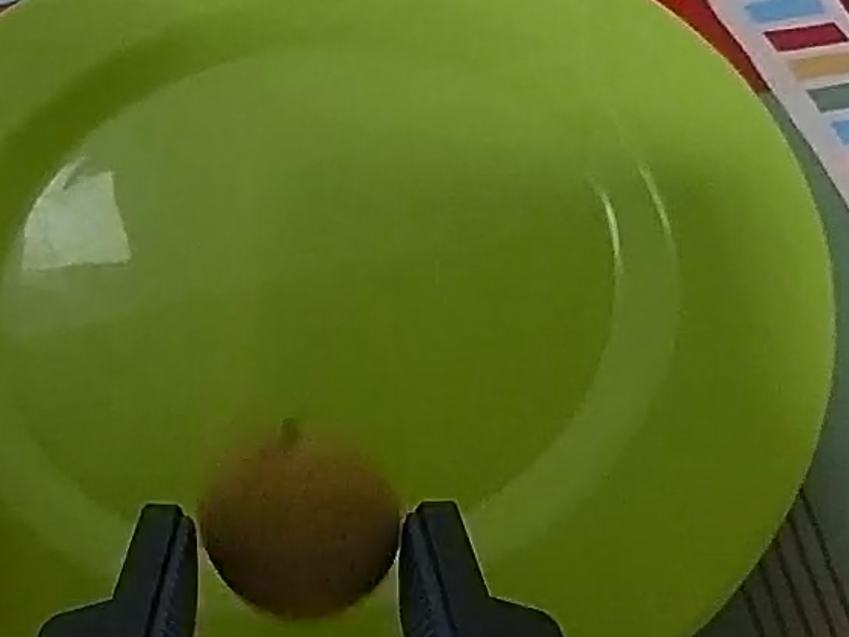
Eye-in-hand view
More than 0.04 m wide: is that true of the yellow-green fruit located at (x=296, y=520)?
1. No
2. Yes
1. No
